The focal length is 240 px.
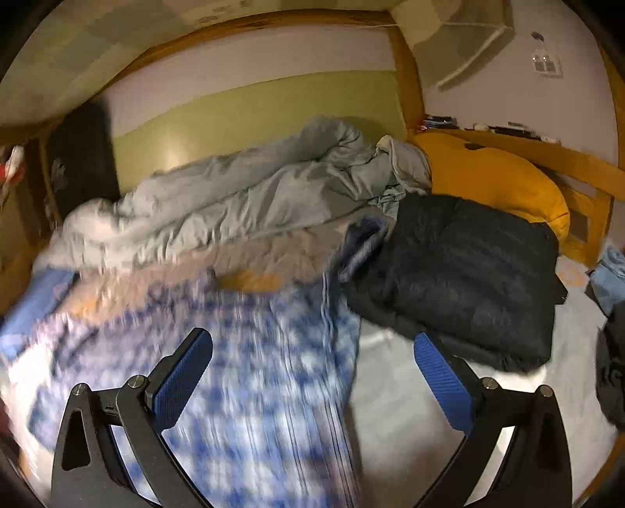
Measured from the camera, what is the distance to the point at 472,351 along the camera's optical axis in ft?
0.69

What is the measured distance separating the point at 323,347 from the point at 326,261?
9.92 inches

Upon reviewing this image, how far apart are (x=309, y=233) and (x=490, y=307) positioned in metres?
0.51

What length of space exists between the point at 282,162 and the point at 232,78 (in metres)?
0.54

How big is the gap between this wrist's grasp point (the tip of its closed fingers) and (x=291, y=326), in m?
0.21

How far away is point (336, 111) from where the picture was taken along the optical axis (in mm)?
919

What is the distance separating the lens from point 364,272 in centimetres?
32.9

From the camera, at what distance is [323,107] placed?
2.957 ft

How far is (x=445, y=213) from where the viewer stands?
11.02 inches

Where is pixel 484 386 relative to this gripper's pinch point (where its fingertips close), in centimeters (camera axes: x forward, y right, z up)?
(-7.1, 5.9, -0.6)

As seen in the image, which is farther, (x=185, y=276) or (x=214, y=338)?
(x=185, y=276)

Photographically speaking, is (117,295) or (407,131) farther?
(407,131)

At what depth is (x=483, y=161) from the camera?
427 mm

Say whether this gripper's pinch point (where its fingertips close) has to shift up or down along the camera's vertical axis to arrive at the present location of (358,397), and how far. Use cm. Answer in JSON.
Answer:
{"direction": "down", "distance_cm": 11.3}

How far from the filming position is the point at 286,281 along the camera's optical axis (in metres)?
0.47

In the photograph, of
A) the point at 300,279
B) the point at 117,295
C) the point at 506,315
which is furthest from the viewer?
the point at 117,295

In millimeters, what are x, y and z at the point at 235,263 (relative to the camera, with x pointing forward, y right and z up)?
(583, -189, -2)

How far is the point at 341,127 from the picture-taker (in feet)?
2.77

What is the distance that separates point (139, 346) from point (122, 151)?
1.04 m

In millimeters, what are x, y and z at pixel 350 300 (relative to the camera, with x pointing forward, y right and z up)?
(333, 55, -53)

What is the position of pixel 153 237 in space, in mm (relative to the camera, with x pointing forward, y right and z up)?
(664, -514, 80)

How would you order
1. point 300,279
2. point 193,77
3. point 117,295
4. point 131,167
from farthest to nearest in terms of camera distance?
1. point 131,167
2. point 193,77
3. point 117,295
4. point 300,279

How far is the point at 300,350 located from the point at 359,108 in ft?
3.45

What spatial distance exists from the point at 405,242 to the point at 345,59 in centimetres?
102.9

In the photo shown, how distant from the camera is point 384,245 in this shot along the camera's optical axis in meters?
0.33

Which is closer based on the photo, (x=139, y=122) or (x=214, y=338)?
(x=214, y=338)

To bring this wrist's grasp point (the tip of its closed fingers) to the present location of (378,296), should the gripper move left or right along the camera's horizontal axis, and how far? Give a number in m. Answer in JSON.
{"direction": "right", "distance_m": 0.081}
